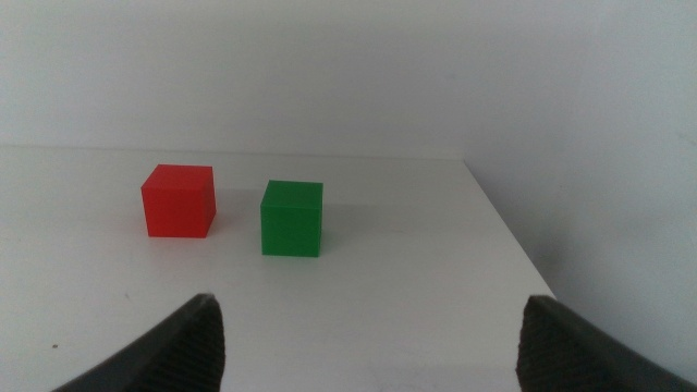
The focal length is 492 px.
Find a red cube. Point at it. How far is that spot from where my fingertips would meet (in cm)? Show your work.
Where the fingertips would meet: pixel (376, 327), depth ~ 11.9 cm
Red cube: pixel (179, 200), depth ~ 44.0 cm
Ahead = object depth - fingertip depth = 44.0 - 11.9 = 32.1 cm
Right of the fingertips ~ -15.8 cm
Down from the fingertips ~ -2.7 cm
Distance = sqrt(ahead**2 + right**2 + down**2) = sqrt(32.1**2 + (-15.8)**2 + (-2.7)**2) = 35.9 cm
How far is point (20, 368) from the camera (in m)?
0.311
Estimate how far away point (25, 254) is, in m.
0.412
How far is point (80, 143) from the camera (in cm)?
61.2
